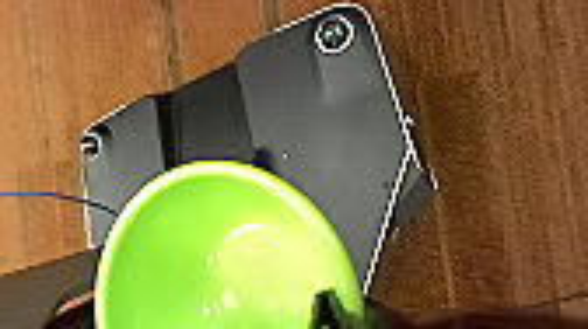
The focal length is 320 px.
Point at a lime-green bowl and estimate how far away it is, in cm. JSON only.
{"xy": [222, 253], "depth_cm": 17.9}
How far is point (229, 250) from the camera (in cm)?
17.9
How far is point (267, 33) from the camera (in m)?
0.803
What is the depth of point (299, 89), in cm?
48.0
